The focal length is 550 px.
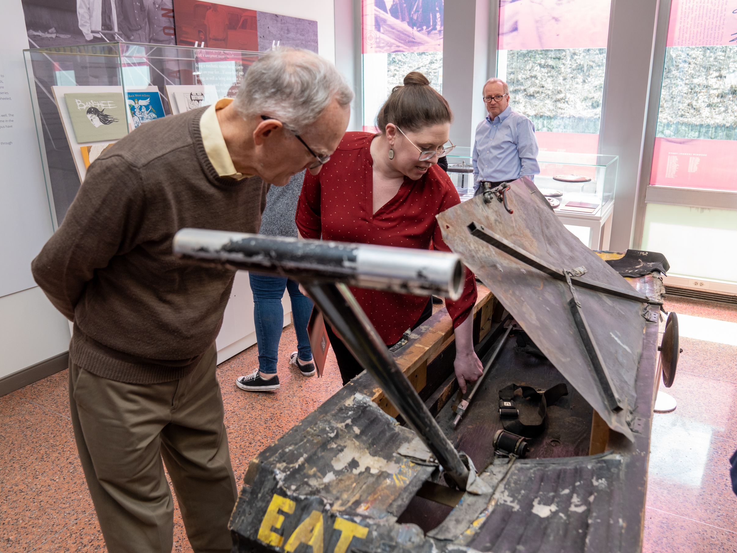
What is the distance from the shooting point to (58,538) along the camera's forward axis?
2.13m

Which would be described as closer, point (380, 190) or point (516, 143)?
point (380, 190)

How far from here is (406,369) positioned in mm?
1499

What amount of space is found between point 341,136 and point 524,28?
15.4 ft

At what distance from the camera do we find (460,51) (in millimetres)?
5242

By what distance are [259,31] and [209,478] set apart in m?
4.01

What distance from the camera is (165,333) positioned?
1285 millimetres

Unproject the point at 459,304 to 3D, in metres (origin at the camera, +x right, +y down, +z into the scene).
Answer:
(0.28, 0.09, 1.71)

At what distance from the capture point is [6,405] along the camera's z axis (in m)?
3.08

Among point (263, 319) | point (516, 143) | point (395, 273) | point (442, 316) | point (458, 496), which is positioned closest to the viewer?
point (395, 273)

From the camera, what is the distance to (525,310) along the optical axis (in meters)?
1.37

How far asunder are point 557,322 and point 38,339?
3107 millimetres

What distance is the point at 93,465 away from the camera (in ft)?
4.54

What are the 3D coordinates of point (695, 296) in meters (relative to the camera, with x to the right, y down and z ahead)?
(2.79, 0.17, 4.63)

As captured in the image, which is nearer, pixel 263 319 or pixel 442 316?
pixel 442 316

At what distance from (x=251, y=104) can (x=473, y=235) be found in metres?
0.67

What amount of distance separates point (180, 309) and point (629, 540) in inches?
40.0

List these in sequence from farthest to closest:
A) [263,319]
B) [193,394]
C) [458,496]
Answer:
[263,319], [193,394], [458,496]

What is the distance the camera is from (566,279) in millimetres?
1675

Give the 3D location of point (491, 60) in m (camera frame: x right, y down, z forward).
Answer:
(1.22, -2.15, 5.47)

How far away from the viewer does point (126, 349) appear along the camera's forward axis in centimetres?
127

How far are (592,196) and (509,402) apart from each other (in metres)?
3.40

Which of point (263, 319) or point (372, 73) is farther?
point (372, 73)
